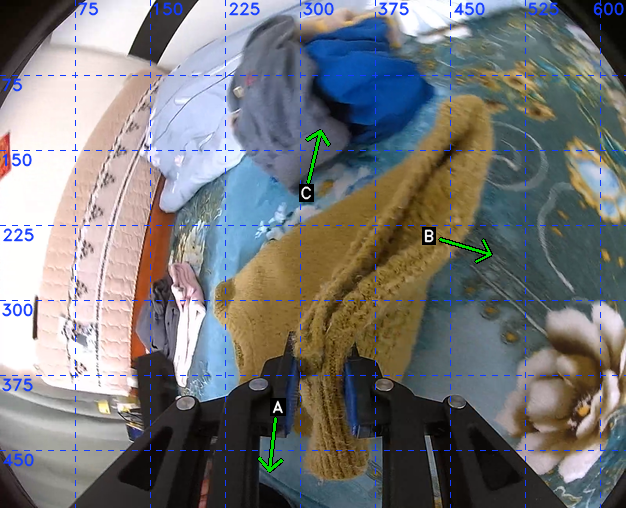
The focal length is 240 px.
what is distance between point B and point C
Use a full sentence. Between point B and point C, the distance is 208 millimeters.
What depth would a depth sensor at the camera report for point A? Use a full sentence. The distance between the lens and point A is 299 millimeters.
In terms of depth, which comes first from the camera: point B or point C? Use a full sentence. For point B versus point C, closer to the camera is point B.
